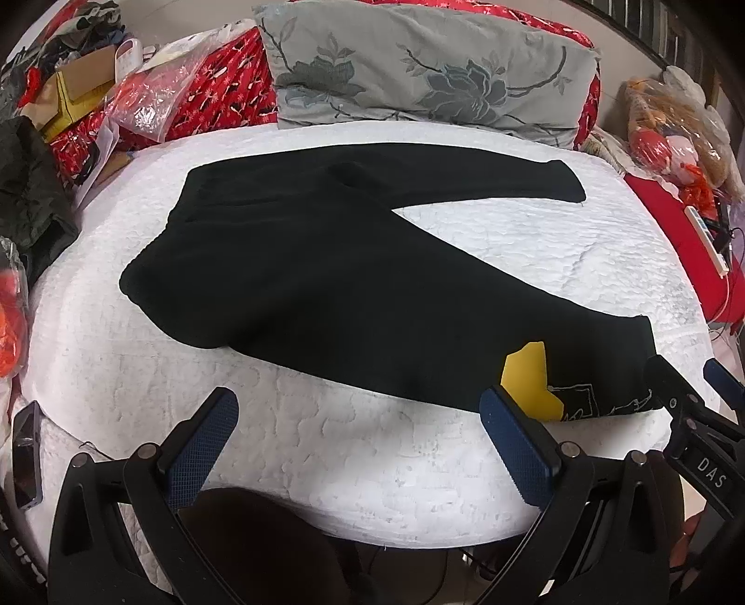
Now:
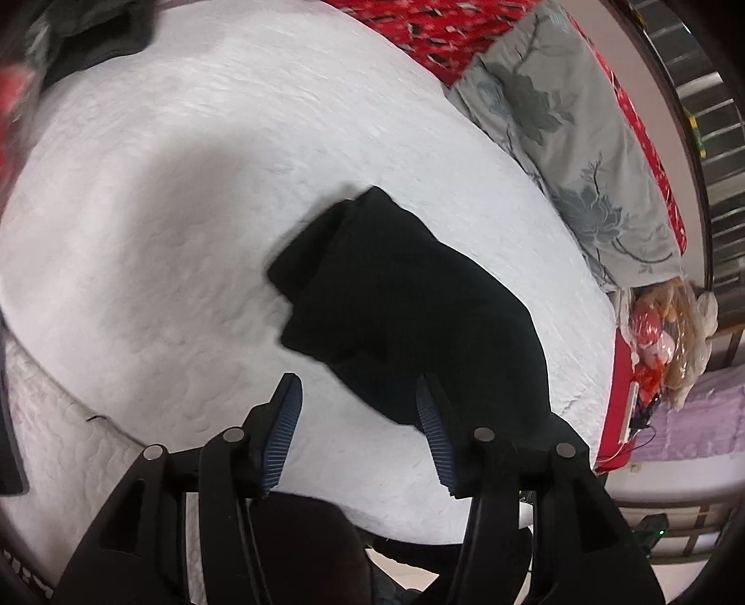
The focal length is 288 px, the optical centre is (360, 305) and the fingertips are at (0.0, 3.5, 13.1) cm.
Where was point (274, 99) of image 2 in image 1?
[138, 216]
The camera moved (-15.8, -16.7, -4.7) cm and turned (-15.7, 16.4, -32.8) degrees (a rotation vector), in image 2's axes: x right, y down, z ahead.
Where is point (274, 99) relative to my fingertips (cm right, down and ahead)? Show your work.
In image 1: (138, 216)
Lens distortion: too large to triangulate
Estimated depth ~ 19.5 cm
Right of the camera ~ -7.5 cm
Down from the camera ~ -18.1 cm
Offset = (right, down, depth) - fingertips = (-7.5, -18.1, 19.5) - (0.0, 3.5, 13.1) = (-7.5, -21.6, 6.4) cm
Between the fingers? no
